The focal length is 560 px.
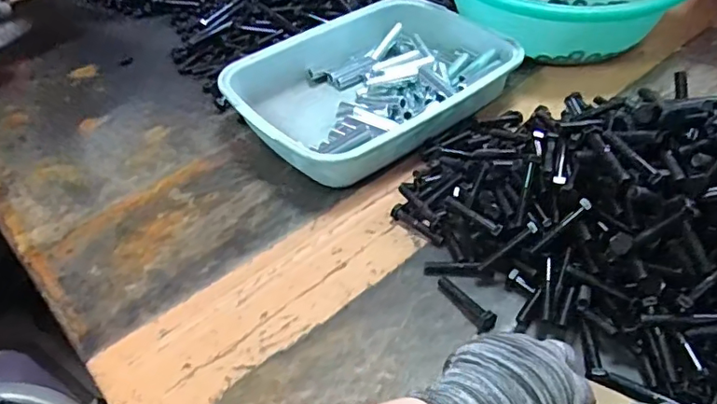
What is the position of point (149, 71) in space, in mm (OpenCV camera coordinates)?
(-305, -190, 836)

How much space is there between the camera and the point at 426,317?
464 mm

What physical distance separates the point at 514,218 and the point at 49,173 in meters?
0.527

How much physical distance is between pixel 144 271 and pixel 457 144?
344 millimetres

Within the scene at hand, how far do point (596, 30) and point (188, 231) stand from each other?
53.5cm

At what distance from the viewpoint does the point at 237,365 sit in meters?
0.446

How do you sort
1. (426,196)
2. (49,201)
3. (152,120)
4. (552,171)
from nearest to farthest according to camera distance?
(552,171) → (426,196) → (49,201) → (152,120)

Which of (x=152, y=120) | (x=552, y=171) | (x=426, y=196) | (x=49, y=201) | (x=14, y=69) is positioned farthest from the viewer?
(x=14, y=69)

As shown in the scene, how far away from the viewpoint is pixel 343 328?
1.520ft

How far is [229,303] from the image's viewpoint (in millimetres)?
493

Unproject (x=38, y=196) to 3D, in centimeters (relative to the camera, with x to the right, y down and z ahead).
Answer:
(-35.1, -0.6, 62.9)

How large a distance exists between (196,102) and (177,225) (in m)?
0.239

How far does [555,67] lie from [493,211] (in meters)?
0.350

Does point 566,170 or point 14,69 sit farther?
point 14,69

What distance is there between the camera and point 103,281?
52.7 centimetres

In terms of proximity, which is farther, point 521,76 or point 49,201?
point 521,76

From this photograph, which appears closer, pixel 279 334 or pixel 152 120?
pixel 279 334

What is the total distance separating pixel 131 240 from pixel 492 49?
0.472 meters

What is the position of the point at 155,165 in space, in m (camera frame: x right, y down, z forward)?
(-0.233, -0.041, 0.653)

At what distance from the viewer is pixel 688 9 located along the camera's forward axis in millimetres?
855

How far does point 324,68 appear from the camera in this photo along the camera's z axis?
74.7 centimetres

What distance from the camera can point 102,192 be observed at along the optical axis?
0.624 metres

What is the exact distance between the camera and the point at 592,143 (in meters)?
0.439
